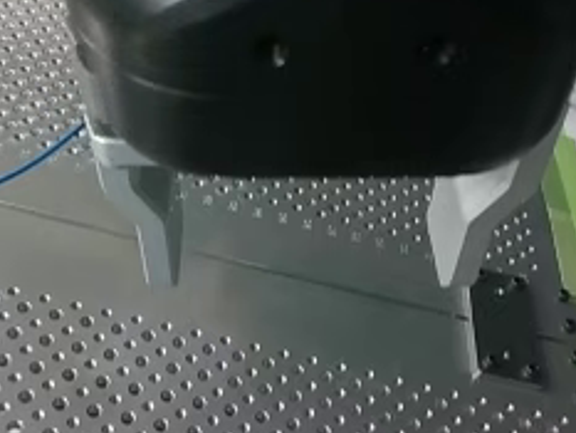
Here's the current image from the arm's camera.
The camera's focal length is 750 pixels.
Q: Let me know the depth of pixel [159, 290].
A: About 50.2 cm.
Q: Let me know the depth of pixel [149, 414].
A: About 44.0 cm.
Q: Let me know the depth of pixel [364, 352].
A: About 51.6 cm.
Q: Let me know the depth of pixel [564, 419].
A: About 52.4 cm.
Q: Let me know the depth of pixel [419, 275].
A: About 58.0 cm.
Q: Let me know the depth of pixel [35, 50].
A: About 63.5 cm.
